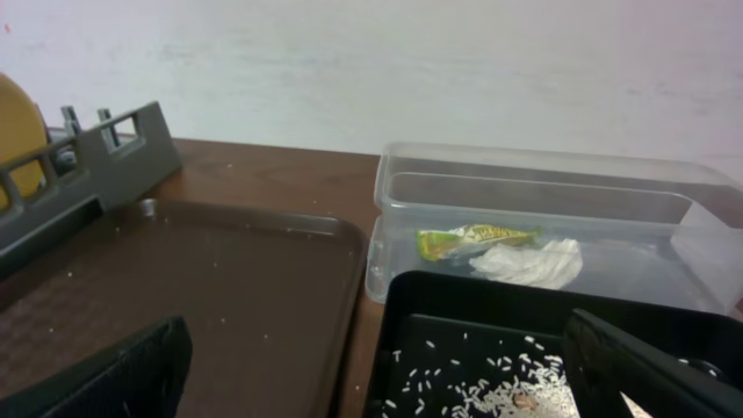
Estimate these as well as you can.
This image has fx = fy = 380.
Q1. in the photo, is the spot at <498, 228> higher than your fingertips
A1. yes

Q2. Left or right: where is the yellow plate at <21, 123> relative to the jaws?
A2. left

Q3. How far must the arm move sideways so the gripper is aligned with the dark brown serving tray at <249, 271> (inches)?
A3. 4.6 in left

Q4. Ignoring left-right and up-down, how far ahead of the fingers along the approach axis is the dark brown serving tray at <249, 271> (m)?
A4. 0.232 m

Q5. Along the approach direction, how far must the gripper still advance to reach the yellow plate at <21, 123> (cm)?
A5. 26.5 cm

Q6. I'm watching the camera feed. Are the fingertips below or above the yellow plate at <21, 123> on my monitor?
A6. below

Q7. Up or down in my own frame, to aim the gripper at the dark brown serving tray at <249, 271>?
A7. down

